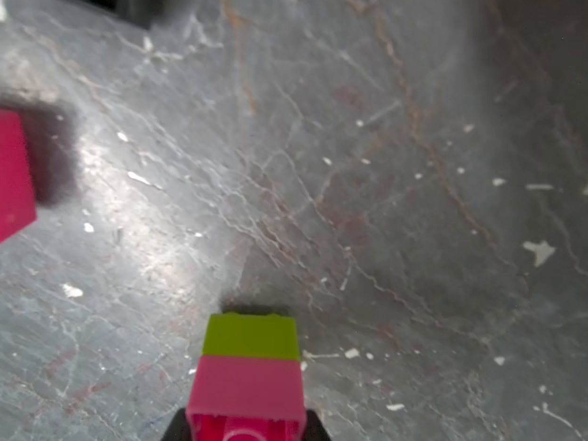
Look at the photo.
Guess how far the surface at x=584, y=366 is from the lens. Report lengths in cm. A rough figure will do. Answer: About 14cm.
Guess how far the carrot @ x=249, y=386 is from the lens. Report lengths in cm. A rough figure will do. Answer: About 9cm.
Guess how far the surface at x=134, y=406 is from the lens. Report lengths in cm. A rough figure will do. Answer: About 13cm.
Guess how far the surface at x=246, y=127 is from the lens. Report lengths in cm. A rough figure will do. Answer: About 9cm.
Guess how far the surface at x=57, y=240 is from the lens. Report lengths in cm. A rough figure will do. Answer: About 10cm.
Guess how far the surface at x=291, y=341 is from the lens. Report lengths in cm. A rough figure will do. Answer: About 11cm.
